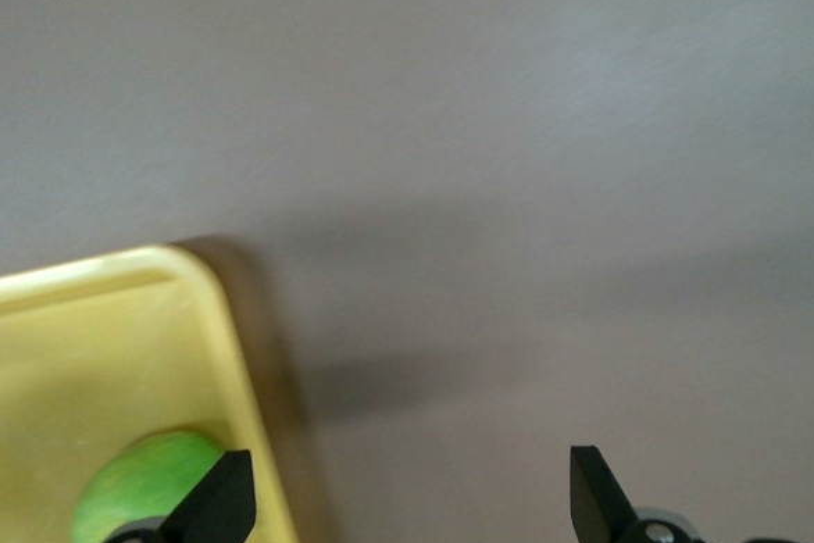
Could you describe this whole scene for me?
A yellow tray with a rounded corner sits at the lower left on a plain greyish surface, with a smooth, rounded green object inside it that may be a fruit. Two black gripper fingers reach in from the bottom edge, the left one partly covering the green object. The rest of the surface is empty apart from some soft shadows.
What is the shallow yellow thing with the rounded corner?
It looks like a yellow plastic tray or bin.
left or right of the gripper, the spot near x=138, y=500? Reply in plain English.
The spot near x=138, y=500 lies to the gripper's left.
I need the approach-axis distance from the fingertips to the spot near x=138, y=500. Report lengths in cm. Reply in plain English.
Counting only the direction the gripper points, the spot near x=138, y=500 is ahead of the jaw tips by 10.5 centimeters.
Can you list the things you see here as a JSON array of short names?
["yellow tray", "round green object", "black gripper fingers", "plain grey surface"]
